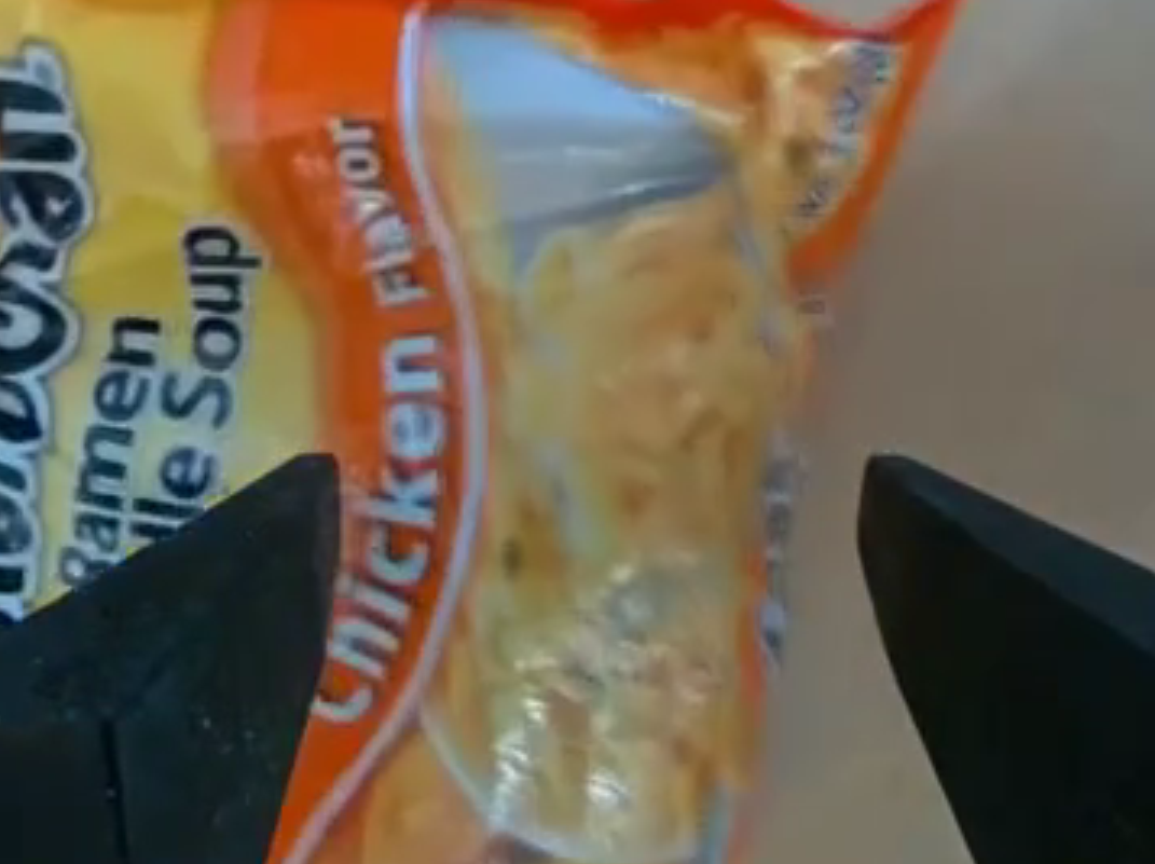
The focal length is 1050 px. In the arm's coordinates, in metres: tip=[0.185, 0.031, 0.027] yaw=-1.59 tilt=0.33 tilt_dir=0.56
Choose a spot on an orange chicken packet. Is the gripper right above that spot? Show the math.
Orange chicken packet: at (393, 367)
Where the gripper would land: (594, 491)
Gap right in the image ≈ -0.021 m
Gap up in the image ≈ 0.013 m
Image right, in the arm's axes = (cos(yaw), sin(yaw)) = (cos(-1.59), sin(-1.59)) = (-0.019, -1.000)
Image up, in the arm's axes = (-sin(yaw), cos(yaw)) = (1.000, -0.019)
Move = gap right × image right + gap up × image up = -0.021 × (-0.019, -1.000) + 0.013 × (1.000, -0.019) = (0.013, 0.021) m
Goal = tip + move = (0.185, 0.031) + (0.013, 0.021) = (0.198, 0.052) m
Distance to move = √(0.013² + 0.021²) = 0.025 m
Lined up (within 0.02 m)? 0.025 ≥ 0.02, so no
